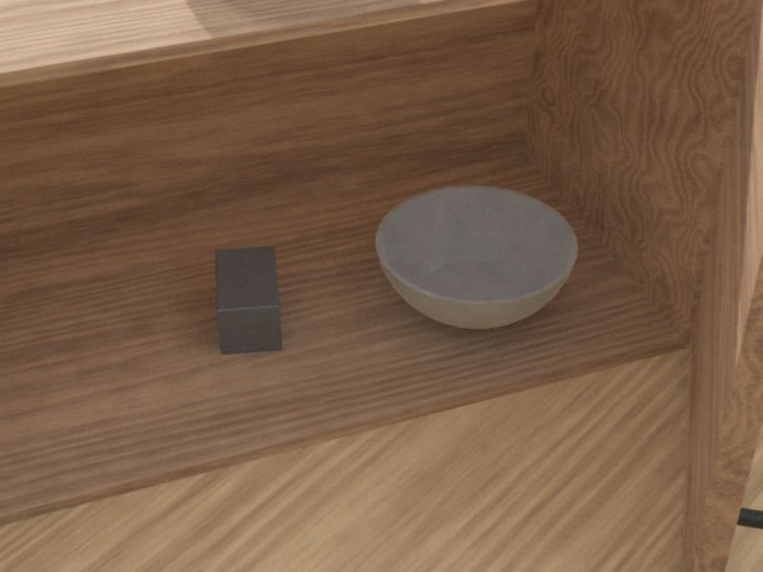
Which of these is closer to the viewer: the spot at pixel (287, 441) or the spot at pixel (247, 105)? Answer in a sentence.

It looks like the spot at pixel (287, 441) is nearer.

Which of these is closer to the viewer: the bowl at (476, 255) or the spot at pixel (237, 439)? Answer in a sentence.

It looks like the spot at pixel (237, 439) is nearer.

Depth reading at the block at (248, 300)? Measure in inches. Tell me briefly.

About 26.9 inches.

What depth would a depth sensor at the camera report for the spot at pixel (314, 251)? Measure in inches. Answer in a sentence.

The depth is 30.4 inches.

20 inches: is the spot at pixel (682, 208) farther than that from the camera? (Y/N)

Y.

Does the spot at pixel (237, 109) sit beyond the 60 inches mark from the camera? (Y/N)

N.

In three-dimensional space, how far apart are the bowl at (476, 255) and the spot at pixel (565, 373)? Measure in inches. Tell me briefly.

Close to 4.2 inches.

